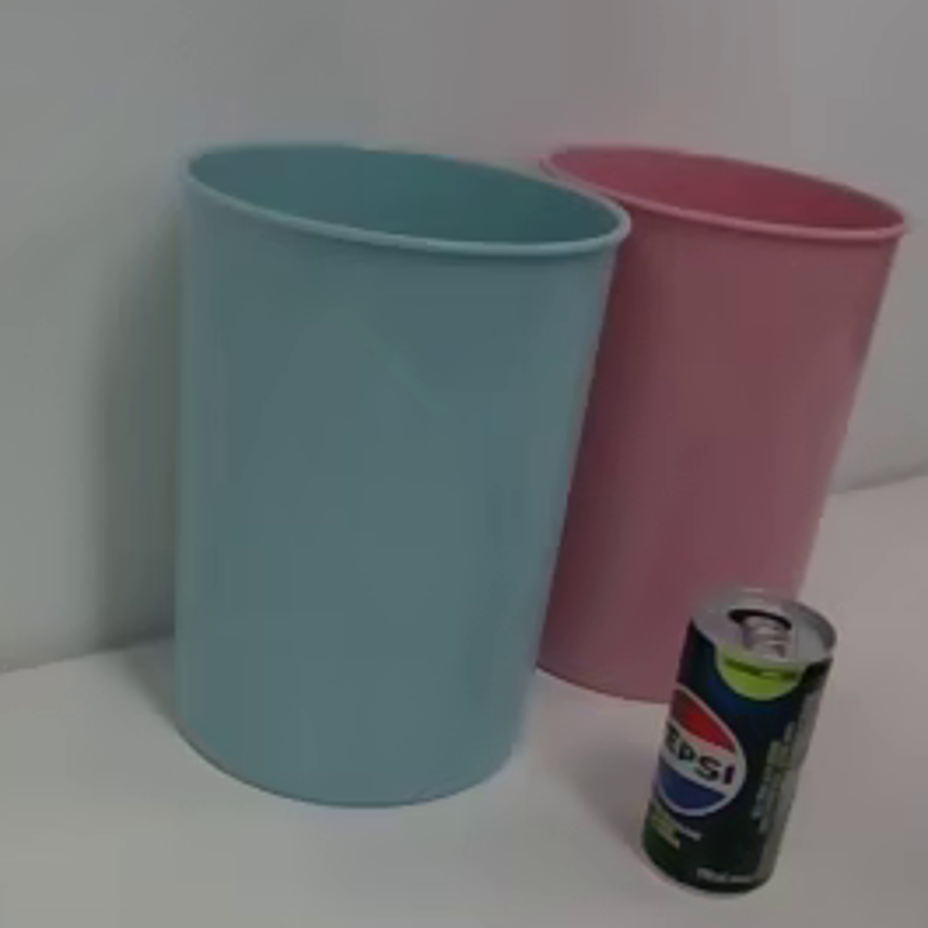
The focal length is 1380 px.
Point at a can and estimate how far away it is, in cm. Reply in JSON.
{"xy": [740, 737], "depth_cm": 47.0}
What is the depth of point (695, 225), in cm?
52.8
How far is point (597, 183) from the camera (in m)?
0.632
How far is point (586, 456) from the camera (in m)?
0.587
